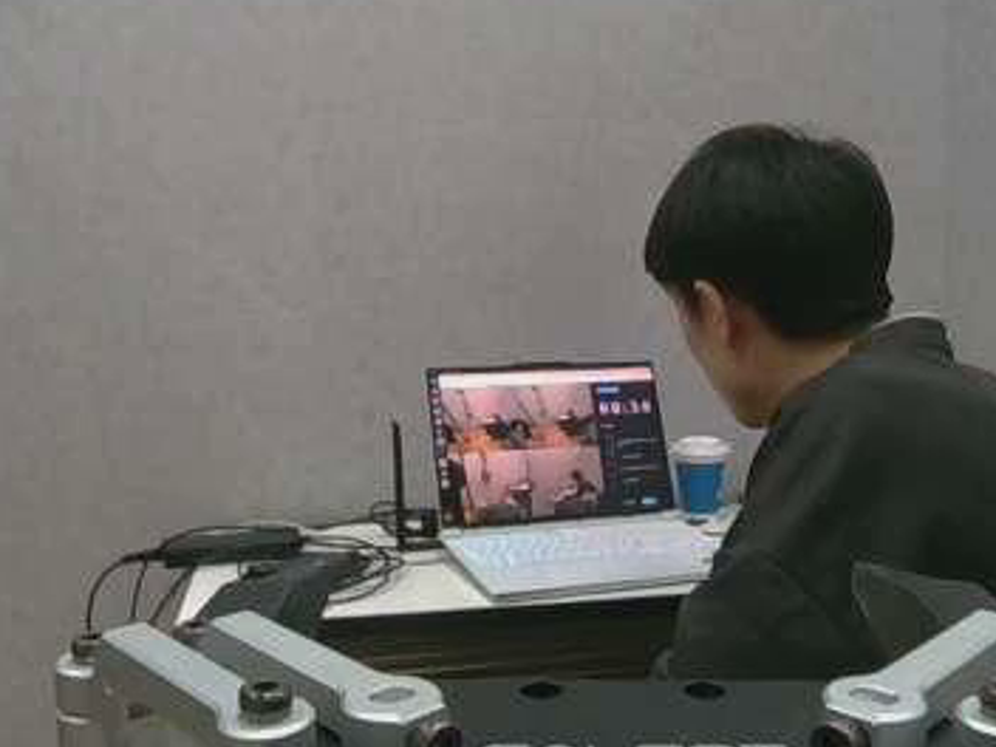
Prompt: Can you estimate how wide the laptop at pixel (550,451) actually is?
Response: 336 millimetres

